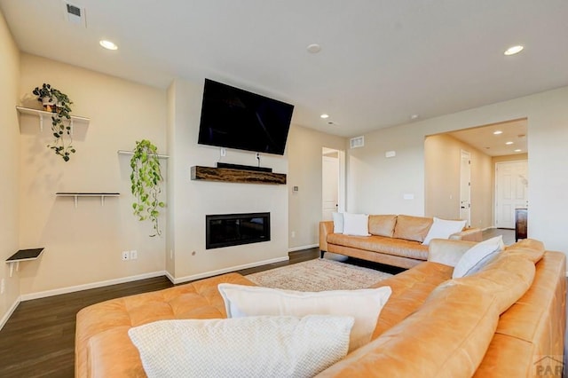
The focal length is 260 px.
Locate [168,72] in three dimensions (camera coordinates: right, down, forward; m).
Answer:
(-1.43, -1.44, 3.16)

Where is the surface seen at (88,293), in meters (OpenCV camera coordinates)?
(-2.25, 1.20, 2.94)

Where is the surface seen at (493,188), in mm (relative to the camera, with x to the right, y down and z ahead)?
(7090, -15, 8633)

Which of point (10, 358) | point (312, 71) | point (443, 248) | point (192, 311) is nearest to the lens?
point (192, 311)

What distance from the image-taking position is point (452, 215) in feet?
20.2

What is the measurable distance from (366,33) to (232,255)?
126 inches

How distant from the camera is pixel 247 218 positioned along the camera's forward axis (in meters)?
3.95

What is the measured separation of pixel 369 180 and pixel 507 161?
5987mm

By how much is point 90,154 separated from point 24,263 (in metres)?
1.34

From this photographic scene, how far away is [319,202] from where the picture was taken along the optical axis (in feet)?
18.5

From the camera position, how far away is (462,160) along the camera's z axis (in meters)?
6.86

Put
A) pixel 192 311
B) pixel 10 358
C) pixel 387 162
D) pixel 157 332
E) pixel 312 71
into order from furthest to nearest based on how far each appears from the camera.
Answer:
1. pixel 387 162
2. pixel 312 71
3. pixel 10 358
4. pixel 192 311
5. pixel 157 332

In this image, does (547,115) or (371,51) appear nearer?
(371,51)

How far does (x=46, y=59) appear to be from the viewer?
9.43 feet

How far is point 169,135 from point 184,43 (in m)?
1.36

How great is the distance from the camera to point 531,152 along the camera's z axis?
3.74 meters

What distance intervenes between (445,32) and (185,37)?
243 centimetres

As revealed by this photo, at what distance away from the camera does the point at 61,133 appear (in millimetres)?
2840

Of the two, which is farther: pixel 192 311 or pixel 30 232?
pixel 30 232

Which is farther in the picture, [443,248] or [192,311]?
[443,248]

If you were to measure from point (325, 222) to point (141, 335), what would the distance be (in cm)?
410

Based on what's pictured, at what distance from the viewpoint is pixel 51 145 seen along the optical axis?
288 cm

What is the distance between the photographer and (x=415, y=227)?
12.9 ft
